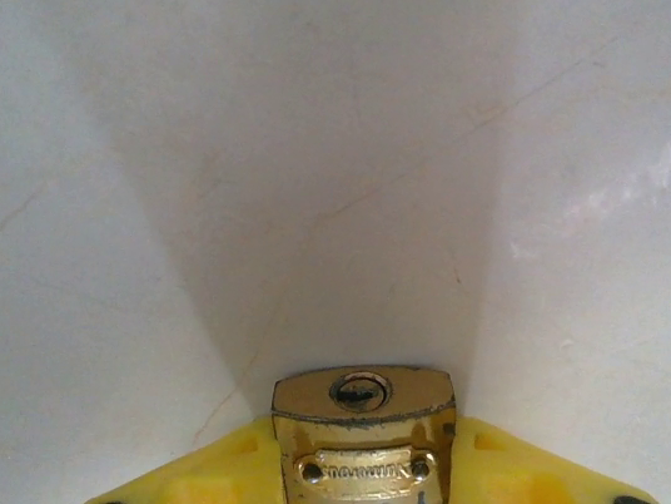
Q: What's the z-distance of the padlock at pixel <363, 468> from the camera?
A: Approx. 7.7 centimetres
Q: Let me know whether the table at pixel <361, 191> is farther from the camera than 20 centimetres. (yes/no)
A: No
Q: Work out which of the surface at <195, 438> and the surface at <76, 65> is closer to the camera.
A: The surface at <76, 65>
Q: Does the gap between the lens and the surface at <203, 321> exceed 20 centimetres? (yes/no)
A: No
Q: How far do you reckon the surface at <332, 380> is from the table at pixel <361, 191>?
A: Approx. 3.3 centimetres
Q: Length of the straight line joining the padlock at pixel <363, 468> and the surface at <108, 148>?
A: Approx. 6.1 centimetres
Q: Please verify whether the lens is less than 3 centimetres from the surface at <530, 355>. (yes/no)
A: No
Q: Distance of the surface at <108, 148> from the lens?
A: Approx. 6.9 centimetres
